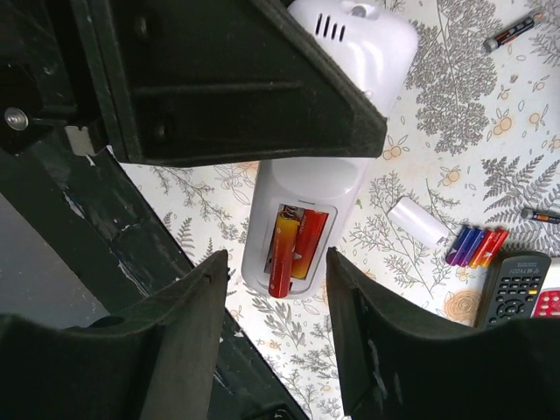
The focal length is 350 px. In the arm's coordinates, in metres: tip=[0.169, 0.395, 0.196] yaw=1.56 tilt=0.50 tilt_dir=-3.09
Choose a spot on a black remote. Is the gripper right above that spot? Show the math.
Black remote: at (516, 276)
Spot straight below the gripper: (277, 249)
Gap right in the image ≈ 0.224 m
Gap up in the image ≈ -0.105 m
Image right, in the arm's axes = (cos(yaw), sin(yaw)) = (cos(1.56), sin(1.56)) = (0.011, 1.000)
Image up, in the arm's axes = (-sin(yaw), cos(yaw)) = (-1.000, 0.011)
Move = gap right · image right + gap up · image up = 0.224 · (0.011, 1.000) + (-0.105) · (-1.000, 0.011) = (0.107, 0.223) m
Goal = tip + move = (0.169, 0.395) + (0.107, 0.223) = (0.276, 0.618) m
Distance to move = √(0.107² + 0.223²) = 0.247 m
Lined up (within 0.02 m)? 0.247 ≥ 0.02, so no
